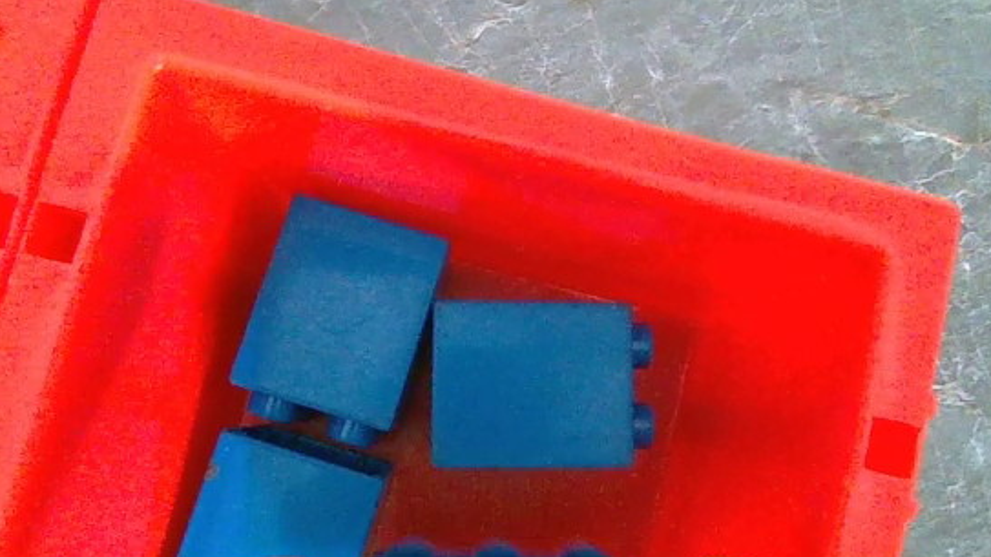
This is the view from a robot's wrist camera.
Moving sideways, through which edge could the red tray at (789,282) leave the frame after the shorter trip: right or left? Right
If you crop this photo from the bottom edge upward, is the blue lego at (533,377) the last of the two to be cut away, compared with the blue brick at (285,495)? Yes
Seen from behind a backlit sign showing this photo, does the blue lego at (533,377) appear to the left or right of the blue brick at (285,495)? Left
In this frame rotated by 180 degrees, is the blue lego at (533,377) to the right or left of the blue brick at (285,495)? Left
